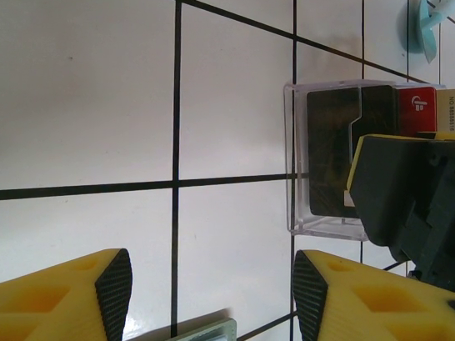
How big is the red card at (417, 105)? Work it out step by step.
Actual size: about 2.9 cm
Opposite edges: (417, 88), (418, 131)
Size in pixels = sqrt((418 - 417)^2 + (131 - 88)^2) = 43 px
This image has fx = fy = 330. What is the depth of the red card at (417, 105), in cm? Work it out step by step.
Depth = focal length * actual size / size in pixels = 330 * 2.9 / 43 = 22.3 cm
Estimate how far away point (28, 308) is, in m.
0.07
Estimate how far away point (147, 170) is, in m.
0.17
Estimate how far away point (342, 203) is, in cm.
23.1
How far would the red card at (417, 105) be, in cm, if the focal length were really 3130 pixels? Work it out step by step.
Depth = focal length * actual size / size in pixels = 3130 * 2.9 / 43 = 211.1 cm
